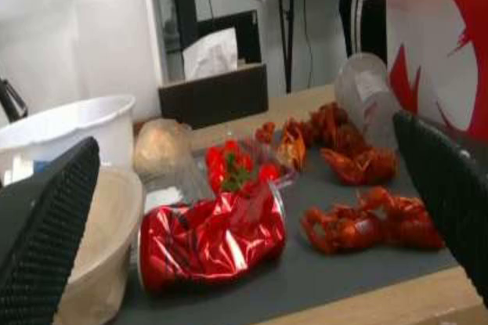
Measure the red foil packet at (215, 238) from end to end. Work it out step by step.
True span: about 12.6 cm
Opposite edges: (139, 258), (284, 221)
Span in the image = sqrt((284 - 139)^2 + (258 - 221)^2) = 150 px
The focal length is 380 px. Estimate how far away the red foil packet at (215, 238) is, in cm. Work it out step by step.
Depth = focal length * true span / span in the image = 380 * 12.6 / 150 = 31.9 cm
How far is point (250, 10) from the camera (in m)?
2.80
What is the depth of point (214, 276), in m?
0.31
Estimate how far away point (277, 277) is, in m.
0.33
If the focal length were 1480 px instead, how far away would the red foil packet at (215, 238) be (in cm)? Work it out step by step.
Depth = focal length * true span / span in the image = 1480 * 12.6 / 150 = 124.3 cm
